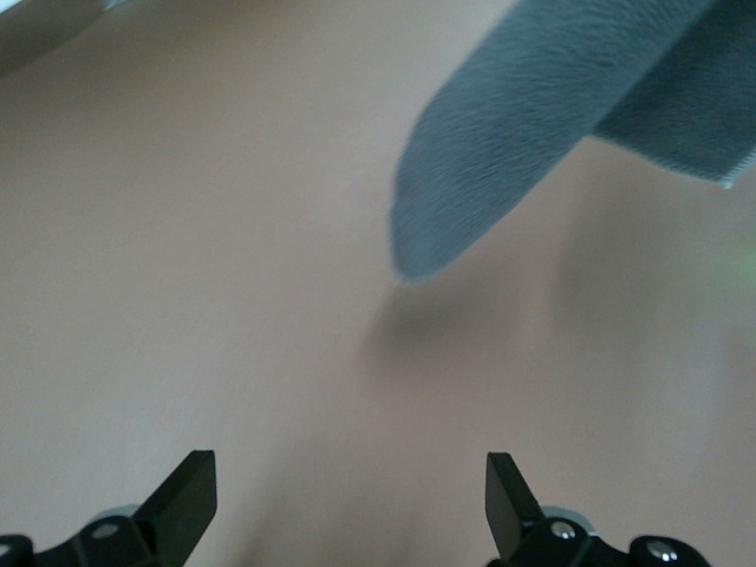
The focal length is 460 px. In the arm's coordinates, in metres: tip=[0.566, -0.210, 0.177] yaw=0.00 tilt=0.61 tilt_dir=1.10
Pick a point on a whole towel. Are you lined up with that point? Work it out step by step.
Whole towel: pixel (650, 76)
Spot straight below the gripper: (292, 485)
Error right in the image ≈ 0.115 m
Error up in the image ≈ 0.153 m
Image right, in the arm's axes = (cos(yaw), sin(yaw)) = (cos(0.00), sin(0.00)) = (1.000, 0.000)
Image up, in the arm's axes = (-sin(yaw), cos(yaw)) = (0.000, 1.000)
Move = error right · image right + error up · image up = 0.115 · (1.000, 0.000) + 0.153 · (0.000, 1.000) = (0.115, 0.153) m
New position = tip + move = (0.566, -0.210) + (0.115, 0.153) = (0.681, -0.057) m
Distance to move = √(0.115² + 0.153²) = 0.191 m
Lined up (within 0.02 m)? 0.191 ≥ 0.02, so no
